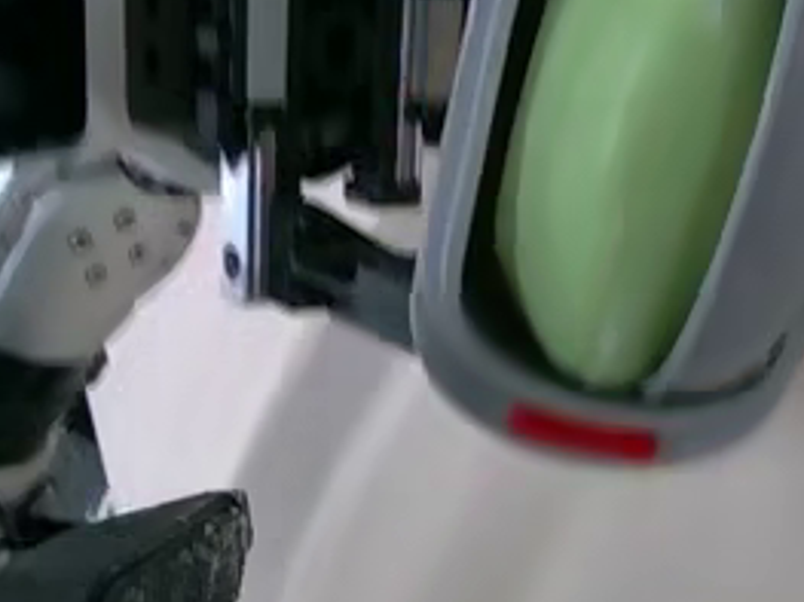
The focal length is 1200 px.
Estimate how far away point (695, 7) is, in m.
0.108
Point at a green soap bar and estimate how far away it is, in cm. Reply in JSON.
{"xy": [658, 35], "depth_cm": 10.9}
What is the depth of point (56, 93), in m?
0.190
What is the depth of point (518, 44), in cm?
12.2
